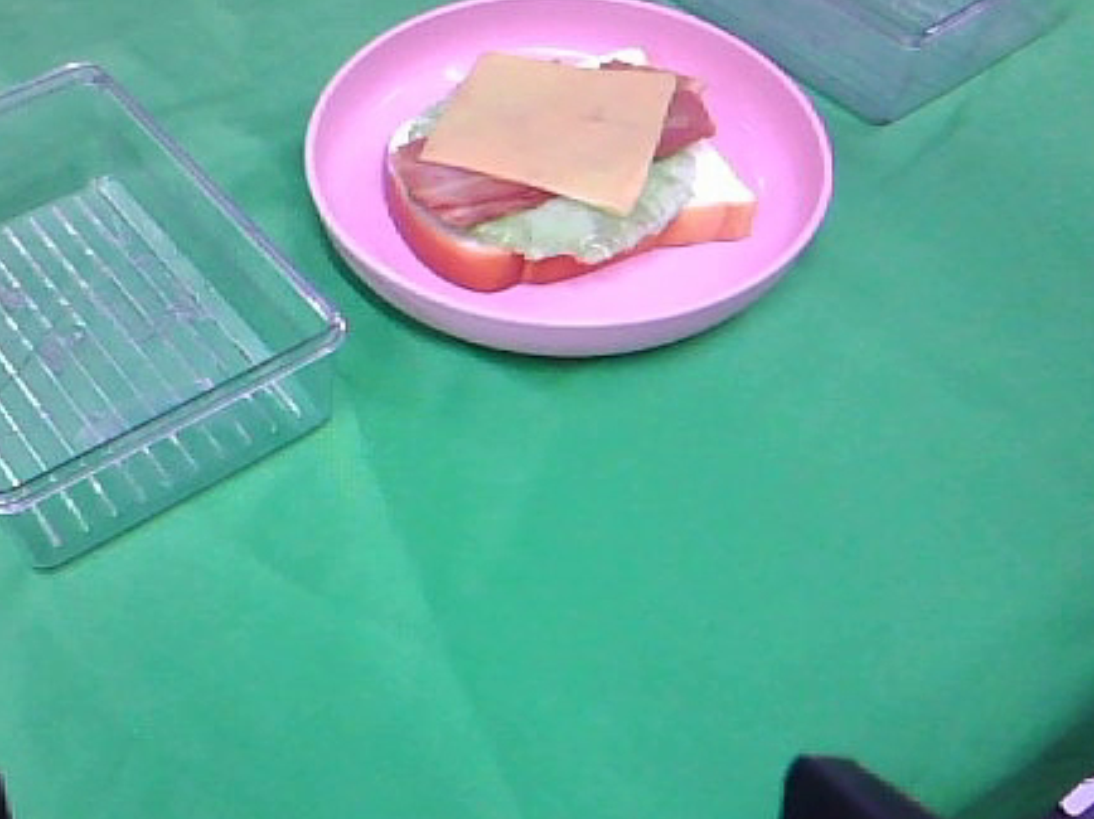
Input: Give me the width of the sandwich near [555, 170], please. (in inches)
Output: ~5.3 in
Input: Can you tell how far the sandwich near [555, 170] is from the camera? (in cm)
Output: ~49.2 cm
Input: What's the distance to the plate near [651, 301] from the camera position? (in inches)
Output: ~19.2 in
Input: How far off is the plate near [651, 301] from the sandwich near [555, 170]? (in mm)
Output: ~64 mm
